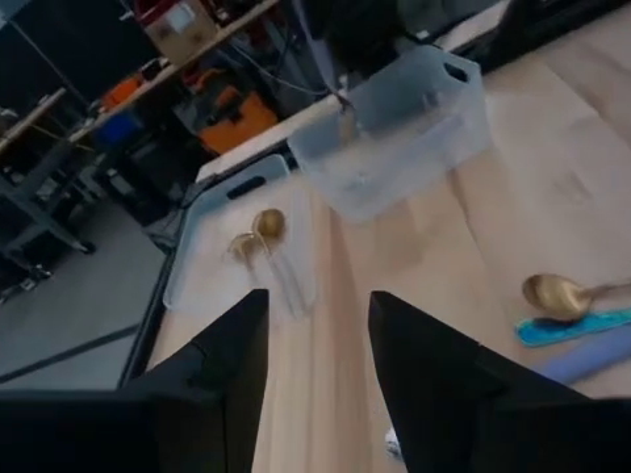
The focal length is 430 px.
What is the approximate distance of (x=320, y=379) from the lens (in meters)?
0.358

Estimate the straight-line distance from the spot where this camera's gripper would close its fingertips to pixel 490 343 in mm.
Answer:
238

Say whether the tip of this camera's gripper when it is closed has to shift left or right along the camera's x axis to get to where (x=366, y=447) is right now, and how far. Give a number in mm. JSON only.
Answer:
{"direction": "right", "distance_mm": 32}

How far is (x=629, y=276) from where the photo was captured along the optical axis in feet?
0.959

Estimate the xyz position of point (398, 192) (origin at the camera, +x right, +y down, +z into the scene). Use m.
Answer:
(0.088, -0.047, 0.460)

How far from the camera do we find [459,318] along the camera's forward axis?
1.092 feet

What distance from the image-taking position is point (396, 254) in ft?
1.355

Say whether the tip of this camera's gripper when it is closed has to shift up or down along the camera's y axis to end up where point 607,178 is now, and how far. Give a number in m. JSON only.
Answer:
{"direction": "up", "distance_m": 0.067}

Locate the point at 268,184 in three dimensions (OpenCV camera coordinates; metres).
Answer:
(-0.072, -0.079, 0.645)

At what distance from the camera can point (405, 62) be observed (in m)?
0.528

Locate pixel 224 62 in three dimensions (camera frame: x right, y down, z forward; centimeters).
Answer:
(-63.1, -119.6, 288.9)

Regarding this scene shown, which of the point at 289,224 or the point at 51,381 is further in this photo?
the point at 51,381

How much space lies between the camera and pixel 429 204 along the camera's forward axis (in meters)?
0.437

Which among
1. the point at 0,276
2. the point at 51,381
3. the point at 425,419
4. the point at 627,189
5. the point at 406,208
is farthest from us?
the point at 0,276

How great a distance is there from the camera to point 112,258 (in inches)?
118.53

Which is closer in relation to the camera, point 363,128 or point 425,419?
point 425,419

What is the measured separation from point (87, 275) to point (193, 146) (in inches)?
49.52

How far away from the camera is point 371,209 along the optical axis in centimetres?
46.6

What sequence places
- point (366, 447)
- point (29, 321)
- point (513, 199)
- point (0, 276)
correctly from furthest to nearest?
point (0, 276)
point (29, 321)
point (513, 199)
point (366, 447)

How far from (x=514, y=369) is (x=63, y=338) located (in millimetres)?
3018

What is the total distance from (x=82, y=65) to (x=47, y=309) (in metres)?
2.665

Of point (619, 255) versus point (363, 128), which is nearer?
point (619, 255)

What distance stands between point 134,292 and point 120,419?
2.682m

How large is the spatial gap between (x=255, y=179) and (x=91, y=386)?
6.541 feet

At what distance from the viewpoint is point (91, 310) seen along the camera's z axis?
2.606 metres

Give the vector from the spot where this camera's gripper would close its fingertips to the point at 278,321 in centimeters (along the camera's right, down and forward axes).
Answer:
(-4.2, 6.7, 32.3)

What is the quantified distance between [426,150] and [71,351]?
258.6cm
